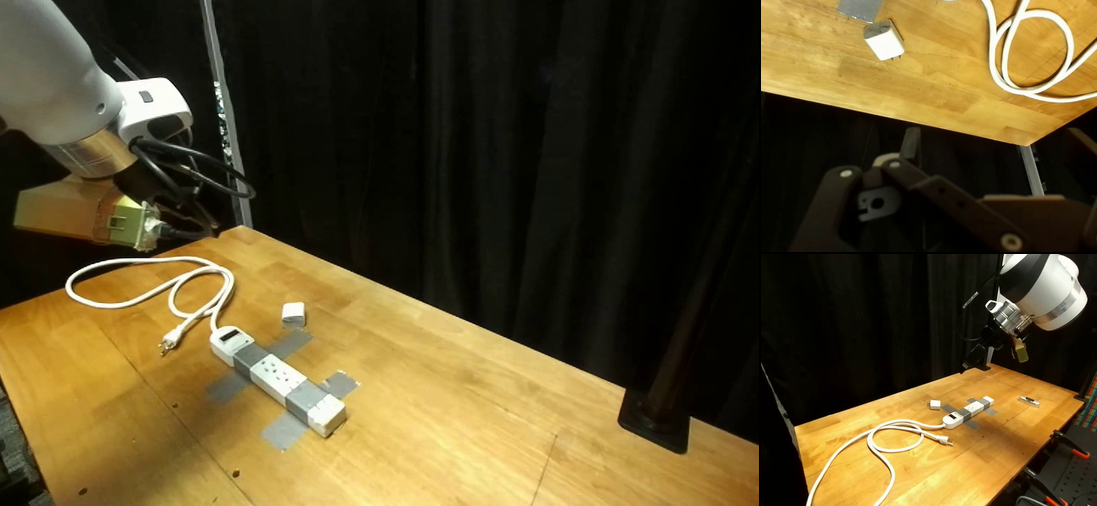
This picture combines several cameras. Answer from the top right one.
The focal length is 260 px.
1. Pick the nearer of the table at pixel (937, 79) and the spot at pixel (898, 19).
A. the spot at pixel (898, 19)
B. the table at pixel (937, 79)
A
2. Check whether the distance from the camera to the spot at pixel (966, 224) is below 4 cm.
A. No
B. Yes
A
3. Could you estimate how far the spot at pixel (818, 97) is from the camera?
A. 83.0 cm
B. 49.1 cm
B
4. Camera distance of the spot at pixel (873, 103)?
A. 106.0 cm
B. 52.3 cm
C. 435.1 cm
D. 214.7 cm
B
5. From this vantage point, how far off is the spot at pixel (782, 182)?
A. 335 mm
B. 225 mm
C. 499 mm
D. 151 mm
C
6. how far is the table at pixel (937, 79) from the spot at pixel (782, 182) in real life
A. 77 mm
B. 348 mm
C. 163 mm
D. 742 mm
B
